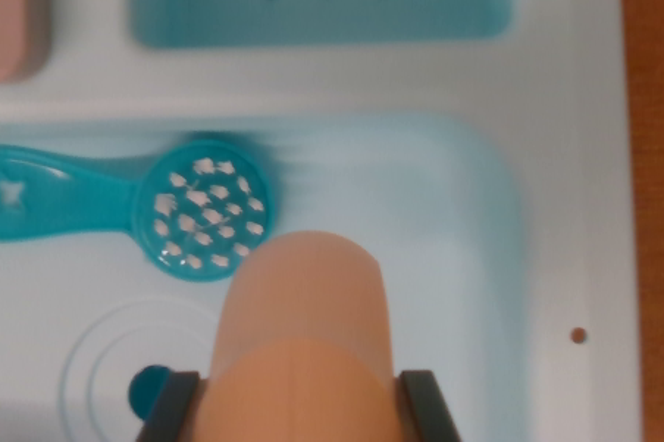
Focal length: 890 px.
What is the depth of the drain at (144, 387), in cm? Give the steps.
True size ≈ 1.6 cm
Edge pixels: (133, 411), (156, 364)
Size in the image = √((156 - 133)² + (411 - 364)²) = 52 px
Depth = focal length × true size / size in the image = 890 × 1.6 / 52 = 27.4 cm
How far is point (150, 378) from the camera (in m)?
0.277
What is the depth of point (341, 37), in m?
0.254
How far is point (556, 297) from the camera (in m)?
0.210
